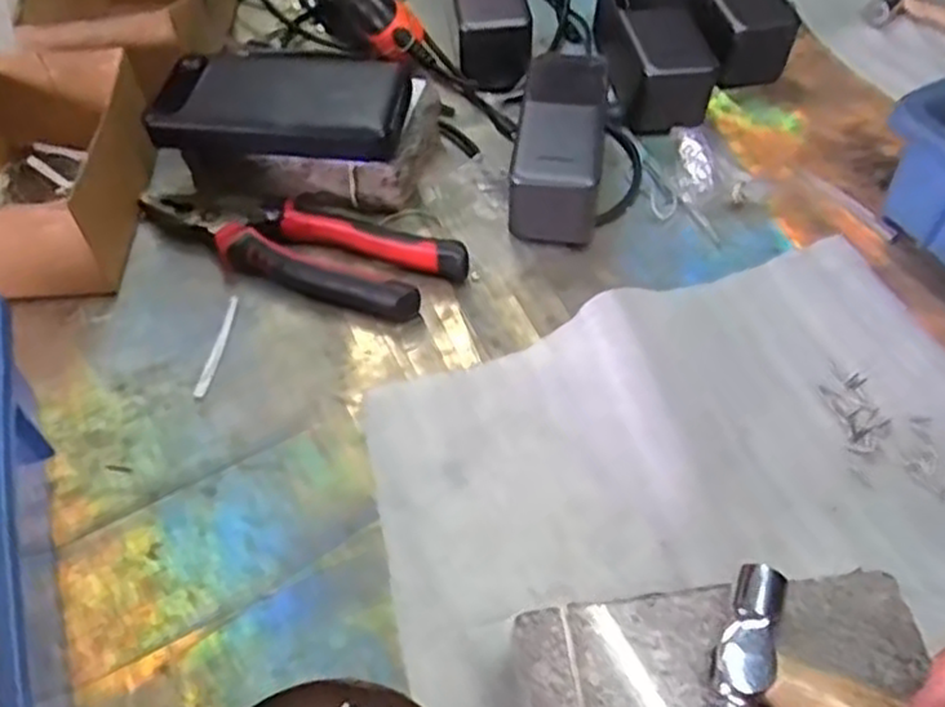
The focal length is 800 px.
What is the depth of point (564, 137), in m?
0.492
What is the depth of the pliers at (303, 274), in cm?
49.7
